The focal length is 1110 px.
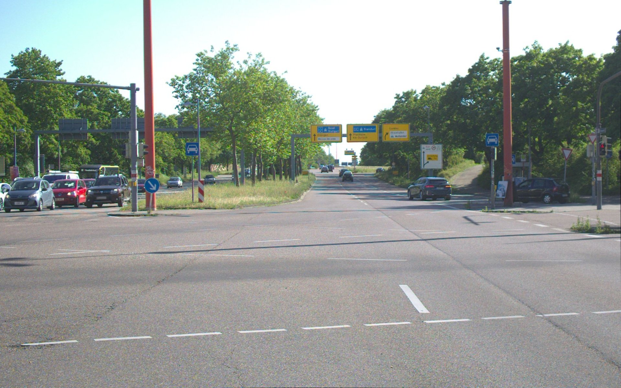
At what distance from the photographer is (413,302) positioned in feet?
44.6

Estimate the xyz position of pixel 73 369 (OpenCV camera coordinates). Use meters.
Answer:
(-1.91, 1.45, 9.02)

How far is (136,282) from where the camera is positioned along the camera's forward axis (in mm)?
16012

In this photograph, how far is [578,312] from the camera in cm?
1283

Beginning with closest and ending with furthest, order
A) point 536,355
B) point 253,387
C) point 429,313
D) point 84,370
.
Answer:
point 253,387 → point 84,370 → point 536,355 → point 429,313

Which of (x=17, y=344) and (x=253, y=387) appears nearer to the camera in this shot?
(x=253, y=387)

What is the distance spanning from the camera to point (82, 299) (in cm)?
1378

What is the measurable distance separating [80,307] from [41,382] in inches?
186

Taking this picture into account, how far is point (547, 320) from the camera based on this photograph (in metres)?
12.1

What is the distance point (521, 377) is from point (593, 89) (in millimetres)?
65578

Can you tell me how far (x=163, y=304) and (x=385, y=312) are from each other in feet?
8.91

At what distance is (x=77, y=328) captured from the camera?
37.3ft

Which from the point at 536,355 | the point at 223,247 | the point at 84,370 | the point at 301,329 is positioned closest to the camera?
the point at 84,370

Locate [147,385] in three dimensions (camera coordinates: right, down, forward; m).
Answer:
(-1.21, 1.45, 8.31)

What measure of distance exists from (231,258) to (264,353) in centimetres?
1049

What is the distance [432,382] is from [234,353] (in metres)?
2.12

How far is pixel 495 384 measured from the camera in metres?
8.44

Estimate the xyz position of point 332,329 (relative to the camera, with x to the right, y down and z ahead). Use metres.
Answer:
(0.24, 1.43, 11.44)

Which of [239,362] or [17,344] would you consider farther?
[17,344]

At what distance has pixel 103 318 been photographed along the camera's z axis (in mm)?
12041

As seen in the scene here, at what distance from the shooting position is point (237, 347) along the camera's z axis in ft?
33.8

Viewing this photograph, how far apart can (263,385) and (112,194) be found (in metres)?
46.9
